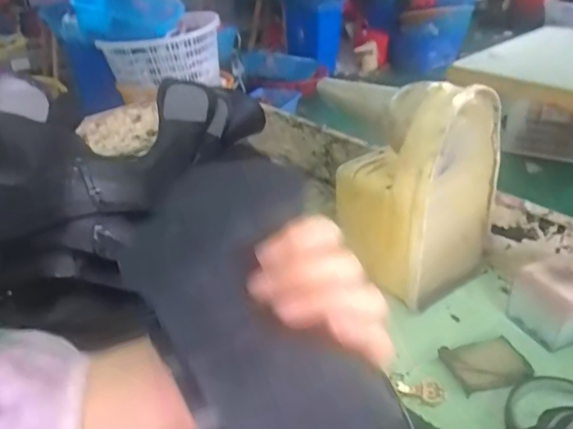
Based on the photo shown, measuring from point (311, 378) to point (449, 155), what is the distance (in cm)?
29.1

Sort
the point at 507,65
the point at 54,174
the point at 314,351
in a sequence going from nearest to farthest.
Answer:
the point at 314,351 < the point at 54,174 < the point at 507,65

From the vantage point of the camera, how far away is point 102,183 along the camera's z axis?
1.527 ft

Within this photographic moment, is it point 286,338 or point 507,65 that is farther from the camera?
point 507,65

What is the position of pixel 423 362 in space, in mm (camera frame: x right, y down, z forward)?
(119, 129, 450)

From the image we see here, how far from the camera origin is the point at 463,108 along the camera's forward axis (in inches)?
16.86

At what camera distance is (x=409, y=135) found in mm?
439

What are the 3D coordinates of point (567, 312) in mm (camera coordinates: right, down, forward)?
(230, 80, 427)

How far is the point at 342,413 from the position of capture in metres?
0.22

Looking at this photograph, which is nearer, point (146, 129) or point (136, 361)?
point (136, 361)

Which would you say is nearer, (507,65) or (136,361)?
(136,361)

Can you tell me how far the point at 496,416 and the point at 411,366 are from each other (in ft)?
0.24

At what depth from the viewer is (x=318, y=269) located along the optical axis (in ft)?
0.77

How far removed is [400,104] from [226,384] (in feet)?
1.05

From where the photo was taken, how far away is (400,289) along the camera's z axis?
1.623ft

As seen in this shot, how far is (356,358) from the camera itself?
0.22 m

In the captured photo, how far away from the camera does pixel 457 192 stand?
0.48m

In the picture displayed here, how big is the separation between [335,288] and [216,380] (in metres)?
0.07

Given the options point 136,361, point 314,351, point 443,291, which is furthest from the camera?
point 443,291

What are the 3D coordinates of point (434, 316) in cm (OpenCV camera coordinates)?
(14.2, 9.8, 49.8)

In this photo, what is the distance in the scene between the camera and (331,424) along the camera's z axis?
223mm

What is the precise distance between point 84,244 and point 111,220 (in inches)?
1.26

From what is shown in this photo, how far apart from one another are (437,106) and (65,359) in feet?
1.07
